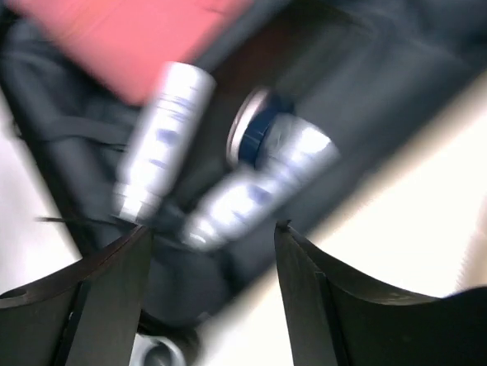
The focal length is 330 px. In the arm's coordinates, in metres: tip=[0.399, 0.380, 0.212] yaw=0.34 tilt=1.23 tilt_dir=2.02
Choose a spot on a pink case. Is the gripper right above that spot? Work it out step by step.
Pink case: pixel (124, 30)
Spot straight below the gripper: (267, 265)
Gap right in the image ≈ -0.102 m
Gap up in the image ≈ 0.200 m
Image right, in the arm's axes = (cos(yaw), sin(yaw)) = (cos(0.34), sin(0.34)) = (0.943, 0.333)
Image up, in the arm's axes = (-sin(yaw), cos(yaw)) = (-0.333, 0.943)
Move = gap right × image right + gap up × image up = -0.102 × (0.943, 0.333) + 0.200 × (-0.333, 0.943) = (-0.163, 0.155) m
Goal = tip + move = (0.399, 0.380) + (-0.163, 0.155) = (0.236, 0.535) m
Distance to move = √((-0.163)² + 0.155²) = 0.225 m
Lined up (within 0.02 m)? 0.225 ≥ 0.02, so no
